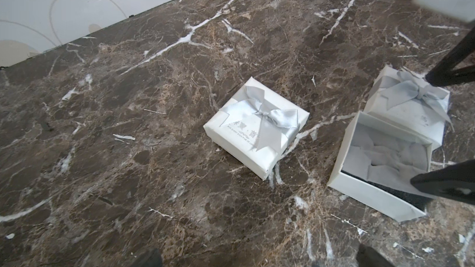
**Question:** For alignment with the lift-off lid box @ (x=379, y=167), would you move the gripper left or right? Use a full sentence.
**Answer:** Aligning the TCP with the lift-off lid box @ (x=379, y=167) requires a shift to the right.

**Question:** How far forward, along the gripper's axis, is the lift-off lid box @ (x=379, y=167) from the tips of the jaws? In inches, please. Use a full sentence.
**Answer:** Along where the gripper points, the separation between its tips and the lift-off lid box @ (x=379, y=167) is 3.0 in.

